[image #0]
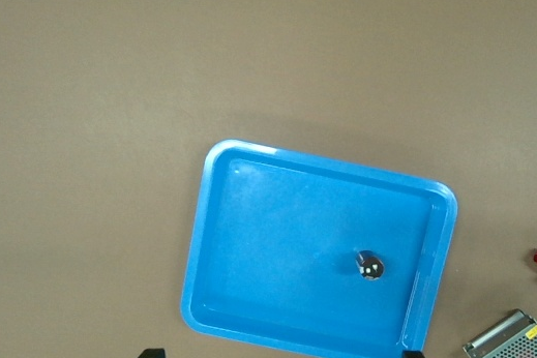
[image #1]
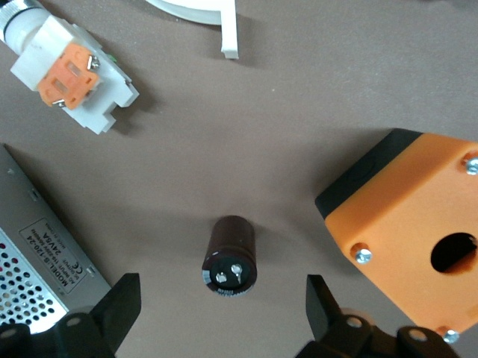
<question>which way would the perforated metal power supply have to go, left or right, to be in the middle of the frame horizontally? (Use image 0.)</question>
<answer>Left</answer>
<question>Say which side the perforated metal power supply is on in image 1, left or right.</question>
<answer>Left</answer>
